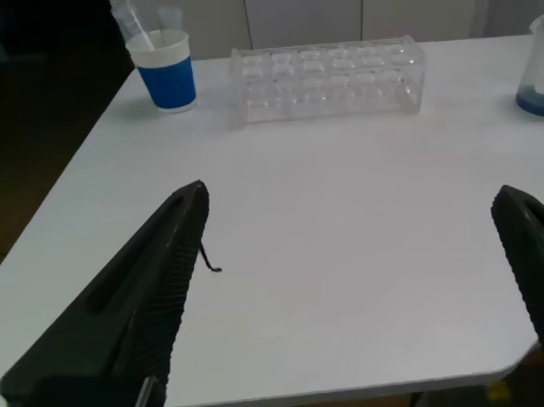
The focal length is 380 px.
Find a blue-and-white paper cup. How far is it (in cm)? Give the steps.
Position in the image: (162, 62)
Edges: (155, 30), (167, 111)
Size in the image = sqrt((167 - 155)^2 + (111 - 30)^2) = 82 px
Real size ≈ 10.5 cm
Distance from the camera = focal length * real size / size in the image = 380 * 10.5 / 82 = 48.7 cm
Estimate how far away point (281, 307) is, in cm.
29.6
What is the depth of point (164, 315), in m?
0.085
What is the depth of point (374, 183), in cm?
39.7
